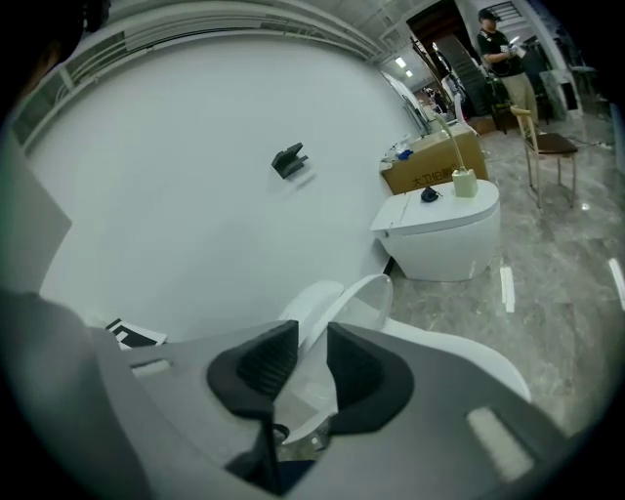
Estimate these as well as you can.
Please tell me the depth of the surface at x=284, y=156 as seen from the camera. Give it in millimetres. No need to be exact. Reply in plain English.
Around 638 mm.
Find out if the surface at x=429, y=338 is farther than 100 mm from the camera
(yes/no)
Yes
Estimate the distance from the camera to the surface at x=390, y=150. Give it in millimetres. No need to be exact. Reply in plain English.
Depth: 1208 mm.
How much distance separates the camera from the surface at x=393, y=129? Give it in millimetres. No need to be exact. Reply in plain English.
The camera is 1572 mm from the surface at x=393, y=129.
